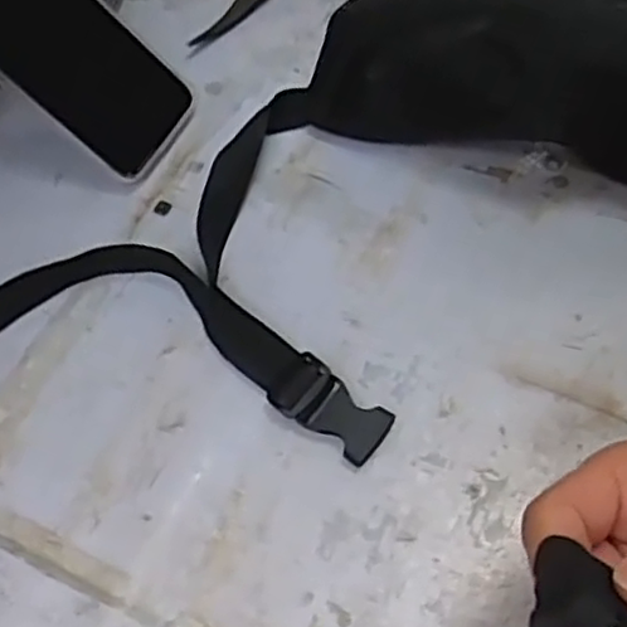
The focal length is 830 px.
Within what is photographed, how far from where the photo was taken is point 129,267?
0.459 meters

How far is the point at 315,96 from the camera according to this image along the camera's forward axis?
1.616 ft

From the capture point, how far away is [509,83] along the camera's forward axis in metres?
0.451

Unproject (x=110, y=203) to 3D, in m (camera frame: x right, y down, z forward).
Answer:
(-0.117, -0.063, 0.491)

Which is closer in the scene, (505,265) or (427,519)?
(427,519)

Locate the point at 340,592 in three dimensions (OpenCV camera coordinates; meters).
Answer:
(0.012, 0.126, 0.366)

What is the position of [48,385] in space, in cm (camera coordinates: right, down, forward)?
(-13.6, 3.8, 43.0)

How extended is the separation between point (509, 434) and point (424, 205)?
144mm

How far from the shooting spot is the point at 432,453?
1.306ft

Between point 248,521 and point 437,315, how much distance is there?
0.146 metres

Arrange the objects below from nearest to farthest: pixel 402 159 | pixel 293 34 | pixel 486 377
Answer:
pixel 486 377, pixel 402 159, pixel 293 34

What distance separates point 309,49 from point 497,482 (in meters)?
0.313

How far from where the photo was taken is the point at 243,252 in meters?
0.465

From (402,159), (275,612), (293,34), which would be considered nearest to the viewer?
(275,612)

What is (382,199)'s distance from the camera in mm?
479

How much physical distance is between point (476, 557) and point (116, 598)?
0.165m

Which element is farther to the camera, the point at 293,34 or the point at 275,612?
the point at 293,34

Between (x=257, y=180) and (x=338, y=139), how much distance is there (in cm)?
5.6

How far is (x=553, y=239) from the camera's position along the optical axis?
1.512 feet

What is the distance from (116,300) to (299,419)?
0.127 meters

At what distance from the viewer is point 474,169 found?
1.609 ft

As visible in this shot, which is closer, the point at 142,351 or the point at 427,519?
the point at 427,519

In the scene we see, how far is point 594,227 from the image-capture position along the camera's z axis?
18.22 inches
